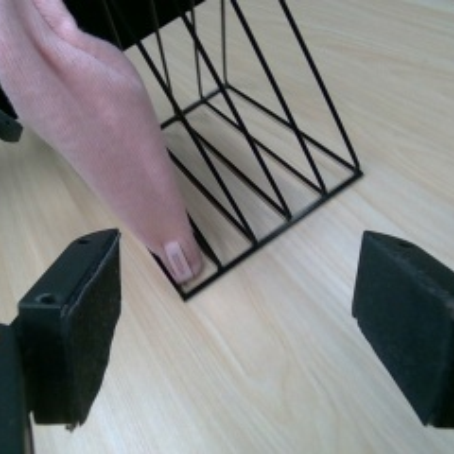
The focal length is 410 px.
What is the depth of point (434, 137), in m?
0.30
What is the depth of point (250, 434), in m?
0.22
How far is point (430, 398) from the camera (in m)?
0.07
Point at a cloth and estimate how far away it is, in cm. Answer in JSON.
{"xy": [69, 80], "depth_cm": 19.8}
